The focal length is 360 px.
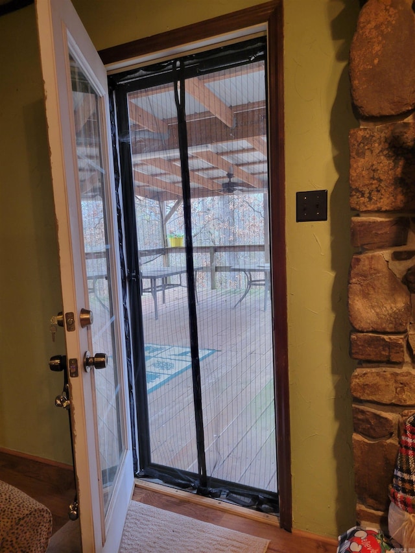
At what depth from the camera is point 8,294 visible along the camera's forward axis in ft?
6.32

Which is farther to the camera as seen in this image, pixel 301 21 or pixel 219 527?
pixel 219 527

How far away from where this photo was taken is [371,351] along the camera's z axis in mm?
1122

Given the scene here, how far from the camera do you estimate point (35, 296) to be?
1866mm

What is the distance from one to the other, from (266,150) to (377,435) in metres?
1.11

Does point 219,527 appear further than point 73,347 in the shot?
Yes

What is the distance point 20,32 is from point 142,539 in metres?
2.33

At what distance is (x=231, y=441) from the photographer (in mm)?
1653

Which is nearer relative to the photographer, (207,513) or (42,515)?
(42,515)

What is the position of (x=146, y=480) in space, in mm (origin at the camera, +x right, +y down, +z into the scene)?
(-305, 1024, 1820)

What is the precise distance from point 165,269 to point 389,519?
122 centimetres

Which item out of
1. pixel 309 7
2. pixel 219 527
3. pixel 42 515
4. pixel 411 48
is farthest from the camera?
pixel 219 527

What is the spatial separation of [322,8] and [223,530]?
6.58 feet

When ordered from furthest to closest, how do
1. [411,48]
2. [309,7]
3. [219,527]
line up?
[219,527] → [309,7] → [411,48]

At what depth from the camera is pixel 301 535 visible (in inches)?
57.1

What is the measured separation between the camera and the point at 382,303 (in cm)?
109

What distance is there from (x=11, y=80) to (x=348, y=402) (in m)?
2.09

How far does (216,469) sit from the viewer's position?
1.71 metres

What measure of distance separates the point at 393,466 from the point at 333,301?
55 cm

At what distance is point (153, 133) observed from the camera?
1.62m

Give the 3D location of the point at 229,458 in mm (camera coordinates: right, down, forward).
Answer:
(100, 839, 1672)

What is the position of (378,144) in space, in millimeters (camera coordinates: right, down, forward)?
(501, -388, 1062)

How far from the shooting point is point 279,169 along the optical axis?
1319 mm
